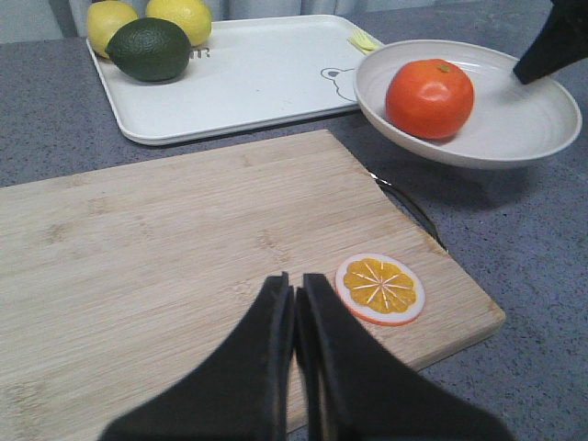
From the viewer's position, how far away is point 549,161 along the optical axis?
462 millimetres

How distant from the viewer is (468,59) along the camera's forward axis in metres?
0.47

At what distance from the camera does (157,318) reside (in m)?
0.27

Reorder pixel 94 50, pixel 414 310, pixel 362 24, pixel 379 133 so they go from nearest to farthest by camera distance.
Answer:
pixel 414 310, pixel 379 133, pixel 94 50, pixel 362 24

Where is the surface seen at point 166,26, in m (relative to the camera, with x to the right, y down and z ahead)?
(-0.135, -0.184, 0.480)

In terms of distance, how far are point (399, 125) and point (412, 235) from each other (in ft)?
0.35

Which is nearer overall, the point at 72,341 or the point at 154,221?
the point at 72,341

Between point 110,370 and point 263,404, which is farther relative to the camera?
point 110,370

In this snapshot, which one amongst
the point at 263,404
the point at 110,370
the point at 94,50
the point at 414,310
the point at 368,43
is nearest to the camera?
the point at 263,404

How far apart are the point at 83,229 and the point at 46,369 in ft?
0.34

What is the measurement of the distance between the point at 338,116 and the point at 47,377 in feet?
1.19

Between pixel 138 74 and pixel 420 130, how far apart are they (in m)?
0.30

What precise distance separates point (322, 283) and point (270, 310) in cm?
2.2

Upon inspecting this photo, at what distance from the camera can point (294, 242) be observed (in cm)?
32.7

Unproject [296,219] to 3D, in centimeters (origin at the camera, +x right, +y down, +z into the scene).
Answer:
(0.1, 1.5, 34.4)

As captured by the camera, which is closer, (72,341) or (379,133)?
(72,341)

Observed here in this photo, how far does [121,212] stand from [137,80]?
0.23 m

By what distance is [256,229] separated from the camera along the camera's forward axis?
0.33m

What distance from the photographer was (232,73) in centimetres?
54.6

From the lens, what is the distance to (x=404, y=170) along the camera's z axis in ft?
1.40

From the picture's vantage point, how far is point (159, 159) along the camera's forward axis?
386 millimetres

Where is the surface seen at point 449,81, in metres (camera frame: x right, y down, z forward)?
(0.127, -0.097, 0.370)

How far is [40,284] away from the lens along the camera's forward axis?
0.28 metres
